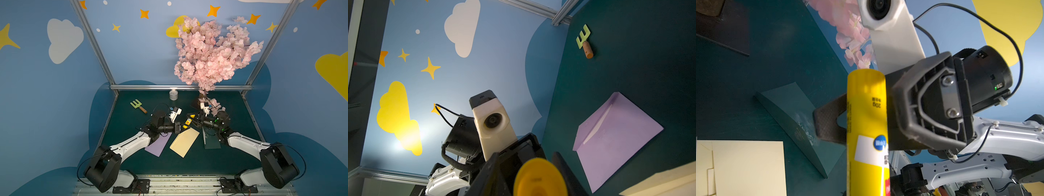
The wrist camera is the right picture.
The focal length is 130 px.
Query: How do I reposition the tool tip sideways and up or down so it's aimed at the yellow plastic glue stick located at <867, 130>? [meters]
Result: Left by 0.001 meters, up by 0.046 meters.
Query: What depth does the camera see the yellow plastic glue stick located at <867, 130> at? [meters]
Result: 0.075 meters.
